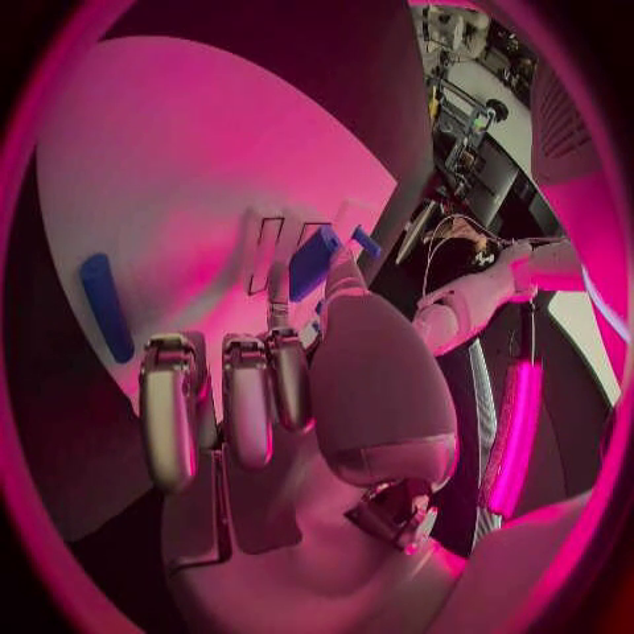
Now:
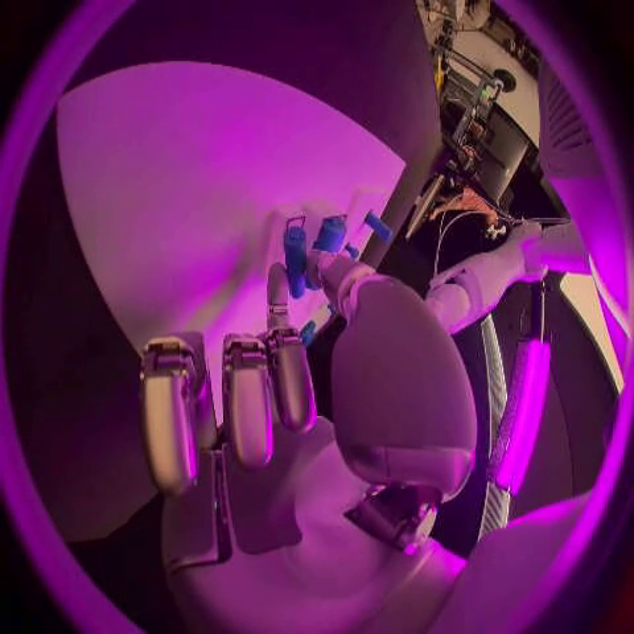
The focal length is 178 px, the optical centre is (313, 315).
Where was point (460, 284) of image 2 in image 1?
[448, 305]
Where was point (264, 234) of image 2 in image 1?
[244, 233]
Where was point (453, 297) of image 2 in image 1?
[441, 318]
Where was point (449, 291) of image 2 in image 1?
[437, 312]
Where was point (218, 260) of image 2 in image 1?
[192, 254]
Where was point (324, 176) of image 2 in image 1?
[311, 180]
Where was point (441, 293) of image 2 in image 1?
[429, 314]
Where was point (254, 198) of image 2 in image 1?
[234, 191]
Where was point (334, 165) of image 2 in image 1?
[323, 171]
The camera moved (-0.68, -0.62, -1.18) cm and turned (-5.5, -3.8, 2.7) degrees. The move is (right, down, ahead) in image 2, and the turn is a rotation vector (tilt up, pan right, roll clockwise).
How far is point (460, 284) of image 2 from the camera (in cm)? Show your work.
In image 1: (448, 305)
Lens distortion: too large to triangulate
Depth by eye ≈ 30.5 cm
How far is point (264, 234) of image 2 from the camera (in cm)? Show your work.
In image 1: (244, 233)
Lens distortion: too large to triangulate
Depth by eye ≈ 12.2 cm
